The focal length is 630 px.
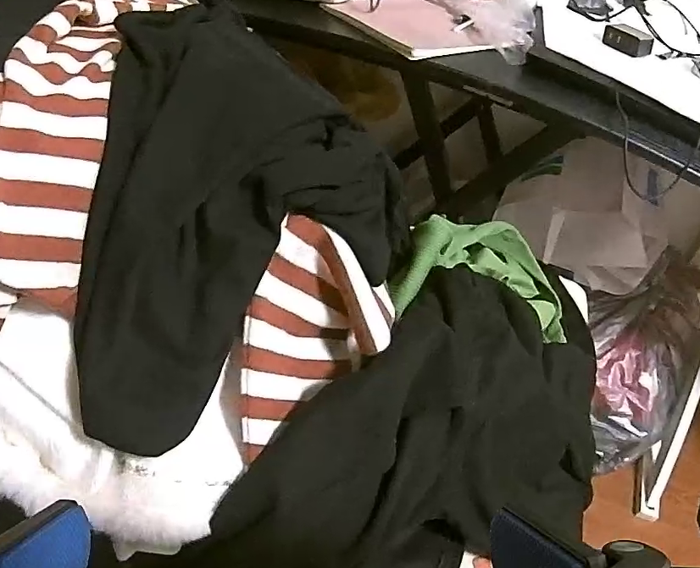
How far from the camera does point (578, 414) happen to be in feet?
1.895

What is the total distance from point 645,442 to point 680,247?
1.258 feet

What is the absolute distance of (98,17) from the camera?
0.400 metres

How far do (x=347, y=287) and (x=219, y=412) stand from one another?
12.1 cm

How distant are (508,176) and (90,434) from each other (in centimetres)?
62.6

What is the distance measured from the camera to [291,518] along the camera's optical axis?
404 millimetres

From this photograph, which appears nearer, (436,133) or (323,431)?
(323,431)

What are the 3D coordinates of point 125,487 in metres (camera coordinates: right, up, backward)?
(-0.145, -0.130, -0.376)

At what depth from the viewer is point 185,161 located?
1.226 ft

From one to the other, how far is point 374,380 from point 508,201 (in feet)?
2.128

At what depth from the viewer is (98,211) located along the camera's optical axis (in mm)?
354

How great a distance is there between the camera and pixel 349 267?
429 mm

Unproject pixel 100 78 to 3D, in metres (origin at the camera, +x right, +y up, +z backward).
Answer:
(-0.155, 0.135, -0.367)

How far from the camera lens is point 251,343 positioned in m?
0.402

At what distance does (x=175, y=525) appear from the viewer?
0.389 meters

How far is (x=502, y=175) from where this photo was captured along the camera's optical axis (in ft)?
2.662

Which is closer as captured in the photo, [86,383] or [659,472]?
[86,383]

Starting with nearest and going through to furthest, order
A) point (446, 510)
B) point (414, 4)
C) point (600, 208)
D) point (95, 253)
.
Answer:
point (95, 253)
point (446, 510)
point (414, 4)
point (600, 208)

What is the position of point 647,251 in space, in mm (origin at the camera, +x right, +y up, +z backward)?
(521, 68, -1026)

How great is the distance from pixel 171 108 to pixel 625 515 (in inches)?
44.43

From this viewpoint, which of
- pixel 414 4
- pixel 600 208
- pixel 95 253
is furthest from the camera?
pixel 600 208

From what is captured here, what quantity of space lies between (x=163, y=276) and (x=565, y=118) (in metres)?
0.490

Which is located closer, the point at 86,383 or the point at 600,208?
the point at 86,383
